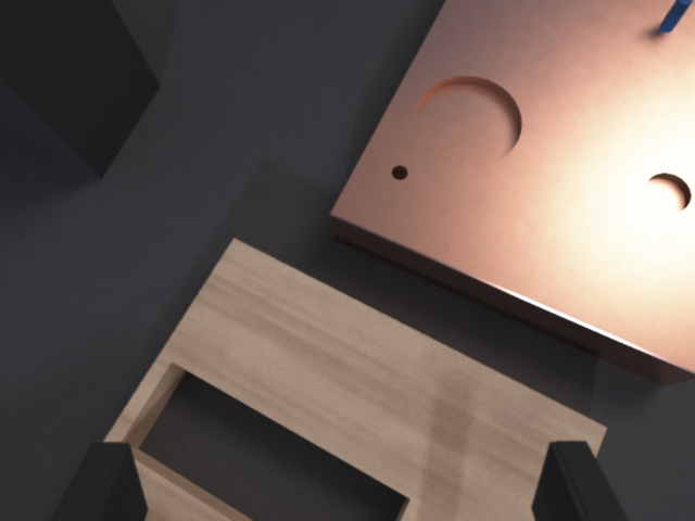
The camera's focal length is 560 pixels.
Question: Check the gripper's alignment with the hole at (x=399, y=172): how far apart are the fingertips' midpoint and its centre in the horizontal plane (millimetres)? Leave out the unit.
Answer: 95

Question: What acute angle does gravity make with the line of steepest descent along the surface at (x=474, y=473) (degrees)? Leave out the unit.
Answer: 90

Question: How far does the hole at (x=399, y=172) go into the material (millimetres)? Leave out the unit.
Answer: 6

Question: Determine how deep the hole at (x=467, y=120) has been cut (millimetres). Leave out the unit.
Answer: 5

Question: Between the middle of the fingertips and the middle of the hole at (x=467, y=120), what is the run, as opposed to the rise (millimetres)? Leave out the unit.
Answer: 120

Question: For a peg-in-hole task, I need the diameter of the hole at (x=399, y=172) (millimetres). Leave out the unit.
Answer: 5

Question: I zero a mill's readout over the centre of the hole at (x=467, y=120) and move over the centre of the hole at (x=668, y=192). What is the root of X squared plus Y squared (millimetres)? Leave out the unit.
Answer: 69

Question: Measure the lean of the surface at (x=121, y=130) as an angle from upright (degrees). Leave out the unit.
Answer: 0

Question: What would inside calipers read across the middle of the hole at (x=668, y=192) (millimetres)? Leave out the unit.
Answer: 14

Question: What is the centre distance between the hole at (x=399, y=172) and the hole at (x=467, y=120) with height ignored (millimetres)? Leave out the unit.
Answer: 31

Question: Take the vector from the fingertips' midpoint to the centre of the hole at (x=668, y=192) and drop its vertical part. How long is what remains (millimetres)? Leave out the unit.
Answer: 132

